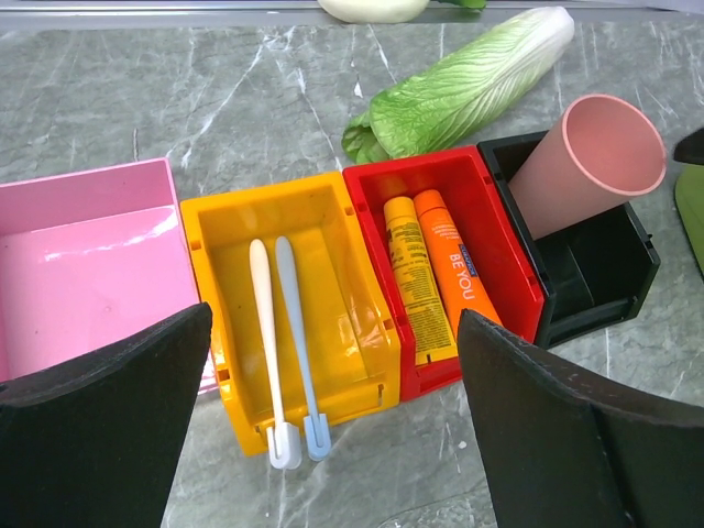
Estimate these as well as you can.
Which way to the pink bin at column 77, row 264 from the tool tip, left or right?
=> left
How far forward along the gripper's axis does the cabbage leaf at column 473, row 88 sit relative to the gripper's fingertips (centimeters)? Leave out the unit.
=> 28.7
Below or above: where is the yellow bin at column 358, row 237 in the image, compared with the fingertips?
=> above
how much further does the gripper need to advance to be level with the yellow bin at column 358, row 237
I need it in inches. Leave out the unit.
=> 5.4
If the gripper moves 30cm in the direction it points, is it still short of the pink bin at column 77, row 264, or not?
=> no
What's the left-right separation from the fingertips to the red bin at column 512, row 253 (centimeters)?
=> right: 13.1
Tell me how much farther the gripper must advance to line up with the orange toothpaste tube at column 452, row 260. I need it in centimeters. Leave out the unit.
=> 15.6
